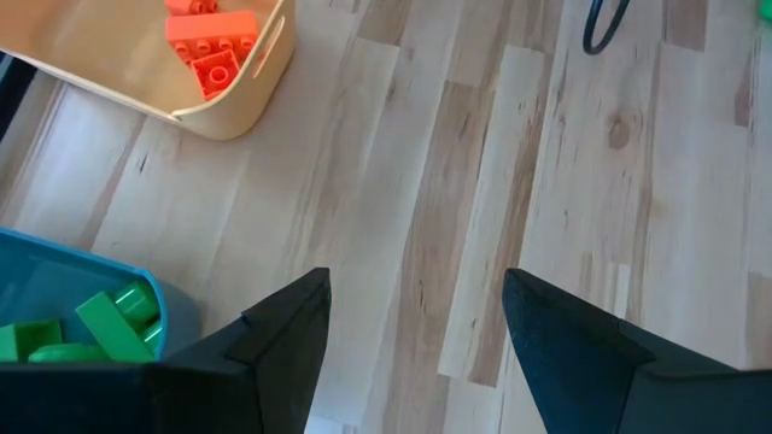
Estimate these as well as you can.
which is closer to the gripper fingertips, the orange bin located at (92, 41) or the green block located at (111, 329)? green block
Would translating the red-orange studded plastic block located at (202, 35) in the image's +x direction increase its horizontal distance from the gripper? Yes or no? no
The red-orange studded plastic block located at (202, 35) stays where it is. Does the green block located at (111, 329) need to move up or down in the image to get there? up
Would the gripper fingertips undershoot the red-orange studded plastic block located at (202, 35) given a forward move of 13 cm? Yes or no? yes
